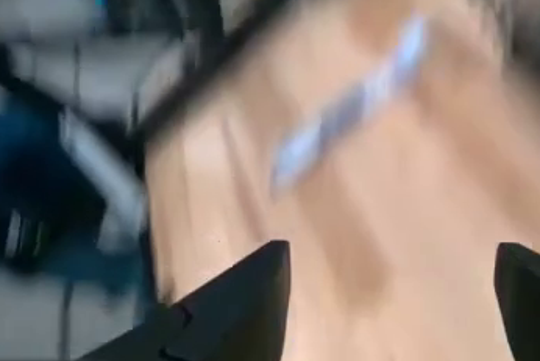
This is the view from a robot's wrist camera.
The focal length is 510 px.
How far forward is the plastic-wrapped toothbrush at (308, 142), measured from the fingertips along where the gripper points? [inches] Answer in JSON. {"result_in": 14.5}
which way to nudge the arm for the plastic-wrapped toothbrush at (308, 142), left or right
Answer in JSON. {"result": "left"}
